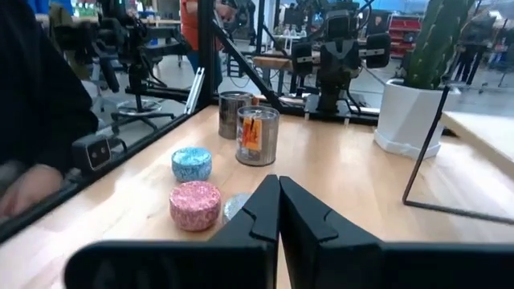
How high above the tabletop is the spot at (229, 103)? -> Its height is 3.1 inches.
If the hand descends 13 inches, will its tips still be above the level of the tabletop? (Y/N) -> N
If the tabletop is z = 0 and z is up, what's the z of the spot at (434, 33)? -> It's 9.4 inches up.
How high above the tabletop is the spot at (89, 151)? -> It's 1.7 inches up.
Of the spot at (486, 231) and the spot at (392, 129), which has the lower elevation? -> The spot at (486, 231) is lower.
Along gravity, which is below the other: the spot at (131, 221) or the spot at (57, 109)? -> The spot at (131, 221) is lower.
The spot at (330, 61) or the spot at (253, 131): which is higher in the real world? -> The spot at (330, 61) is higher.
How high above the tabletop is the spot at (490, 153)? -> It's 5.8 inches up.
